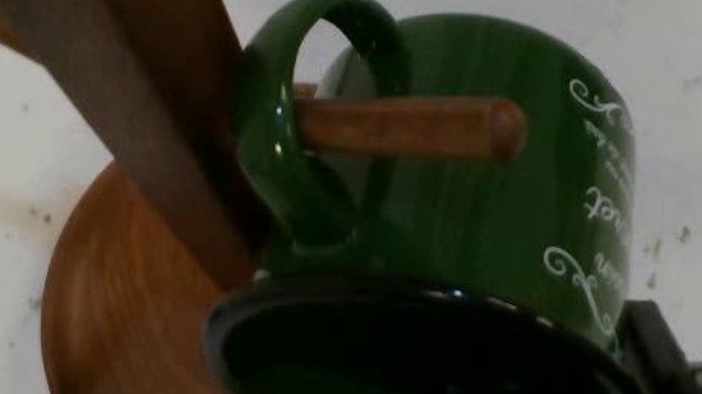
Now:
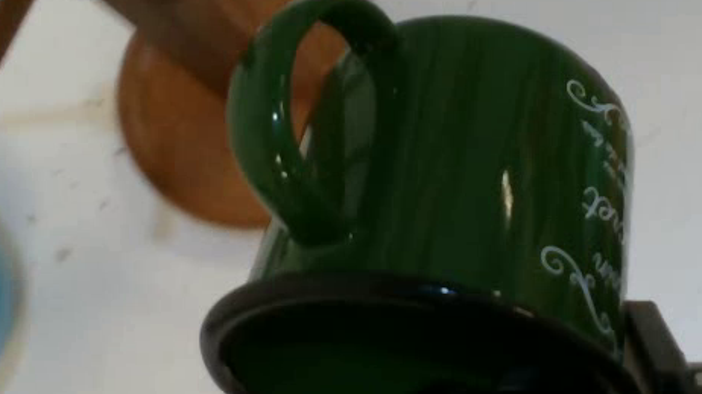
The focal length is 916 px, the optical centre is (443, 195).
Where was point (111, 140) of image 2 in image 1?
[36, 281]
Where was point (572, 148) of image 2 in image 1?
moved
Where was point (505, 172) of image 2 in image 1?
moved
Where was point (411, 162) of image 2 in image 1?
moved
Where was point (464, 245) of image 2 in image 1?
moved
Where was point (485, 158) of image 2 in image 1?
moved
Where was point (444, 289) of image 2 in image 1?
moved
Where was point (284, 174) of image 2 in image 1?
moved
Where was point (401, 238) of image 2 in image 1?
moved
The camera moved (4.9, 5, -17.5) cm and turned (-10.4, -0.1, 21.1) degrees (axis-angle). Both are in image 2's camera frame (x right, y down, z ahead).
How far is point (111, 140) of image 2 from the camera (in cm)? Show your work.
Match in image 1: (36, 281)
Lens distortion: small
Without the rotation = (36, 281) rotated by (10.4, 0.1, -21.1) degrees = (71, 257)
Parallax in y = 257 - 140 = 117 px
Pixels from centre = 257 - 195 = 62 px
Depth = (focal length * move down - pixels from centre * move ahead) / parallax = (916 * 5 - 62 * (-17.5)) / 117 = (4580 - (-1085)) / 117 = 5665 / 117 = 48.4 cm
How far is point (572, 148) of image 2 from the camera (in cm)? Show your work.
Match in image 1: it moved, so can't triangulate
Estimated depth: about 15.9 cm
